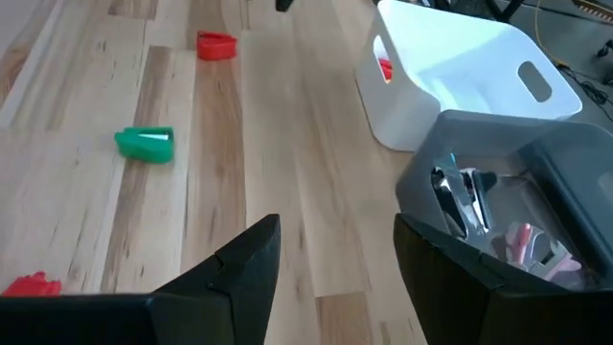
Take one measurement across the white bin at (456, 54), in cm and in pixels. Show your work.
Physical size ≈ 20.8 cm
Edge pixels: (358, 83), (535, 46)
Size in the image = √((535 − 358)² + (83 − 46)²) = 181 px
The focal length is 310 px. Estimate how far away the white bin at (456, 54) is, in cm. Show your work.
Depth = focal length × physical size ÷ size in the image = 310 × 20.8 ÷ 181 = 35.6 cm
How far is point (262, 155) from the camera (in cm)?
26.5
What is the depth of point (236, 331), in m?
0.063
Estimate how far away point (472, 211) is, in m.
0.191
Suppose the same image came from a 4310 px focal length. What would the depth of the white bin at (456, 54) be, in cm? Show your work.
Depth = focal length × physical size ÷ size in the image = 4310 × 20.8 ÷ 181 = 495.3 cm
